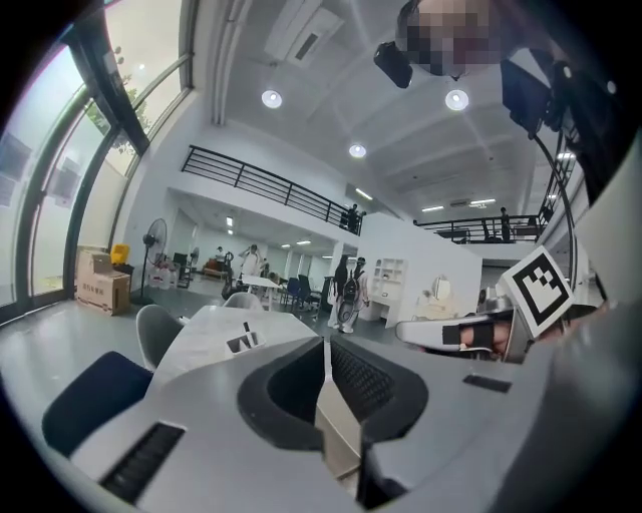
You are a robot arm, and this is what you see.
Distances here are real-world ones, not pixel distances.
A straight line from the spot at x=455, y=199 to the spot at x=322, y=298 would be 7.23 m long.
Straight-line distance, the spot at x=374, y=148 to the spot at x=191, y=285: 7.52 m.
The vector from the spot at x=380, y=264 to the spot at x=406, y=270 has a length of 0.80 m.
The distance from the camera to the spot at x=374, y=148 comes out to 4.38 m.
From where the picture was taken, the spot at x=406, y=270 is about 3.64 m away.
